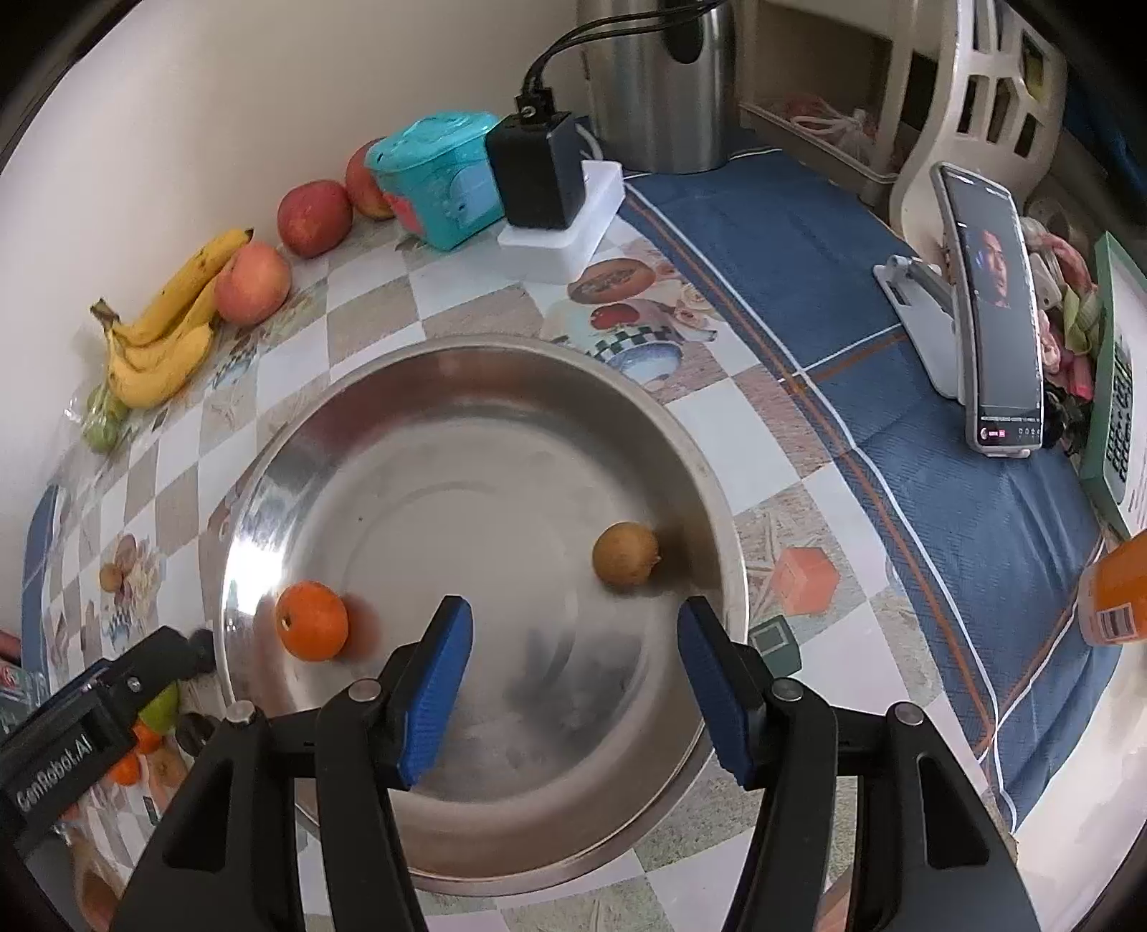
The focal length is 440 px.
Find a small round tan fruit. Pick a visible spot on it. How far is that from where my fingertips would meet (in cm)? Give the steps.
Where the fingertips would meet: pixel (575, 614), depth ≈ 12.9 cm
Small round tan fruit: pixel (627, 555), depth ≈ 15.8 cm
Forward = object depth - fingertip depth = 15.8 - 12.9 = 2.9 cm
Right of the fingertips ≈ 1.9 cm
Down from the fingertips ≈ -1.4 cm
Total distance = √(forward² + right² + down²) = √(2.9² + 1.9² + (-1.4)²) = 3.7 cm
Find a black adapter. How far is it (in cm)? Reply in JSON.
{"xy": [535, 147], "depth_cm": 16.6}
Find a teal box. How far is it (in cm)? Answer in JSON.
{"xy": [431, 169], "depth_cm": 20.7}
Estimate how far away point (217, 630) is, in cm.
15.3
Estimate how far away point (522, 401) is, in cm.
19.7
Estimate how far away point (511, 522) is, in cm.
18.9
